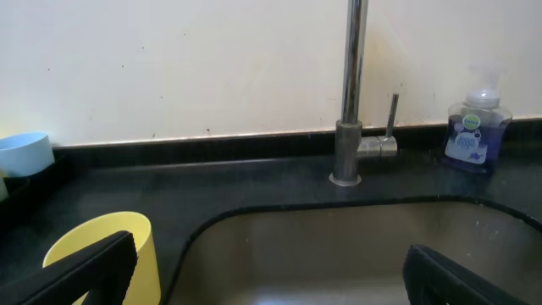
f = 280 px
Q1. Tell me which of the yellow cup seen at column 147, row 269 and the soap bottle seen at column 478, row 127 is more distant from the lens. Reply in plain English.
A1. When the yellow cup seen at column 147, row 269 and the soap bottle seen at column 478, row 127 are compared by camera distance, the farther is the soap bottle.

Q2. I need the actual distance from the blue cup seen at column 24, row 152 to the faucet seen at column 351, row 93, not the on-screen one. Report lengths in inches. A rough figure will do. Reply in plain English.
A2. In the real scene, the blue cup seen at column 24, row 152 and the faucet seen at column 351, row 93 are separated by 19 inches, point to point.

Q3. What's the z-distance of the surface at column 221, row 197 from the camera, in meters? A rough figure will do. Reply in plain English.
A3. The range from the camera to the surface at column 221, row 197 is 0.40 meters.

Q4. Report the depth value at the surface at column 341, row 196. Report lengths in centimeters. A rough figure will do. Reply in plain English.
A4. Along the camera's viewing axis, the surface at column 341, row 196 is 39 centimeters out.

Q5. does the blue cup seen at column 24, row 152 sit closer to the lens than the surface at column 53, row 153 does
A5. Yes.

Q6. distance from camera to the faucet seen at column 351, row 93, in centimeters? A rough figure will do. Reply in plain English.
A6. The distance between the lens and the faucet seen at column 351, row 93 is 37 centimeters.

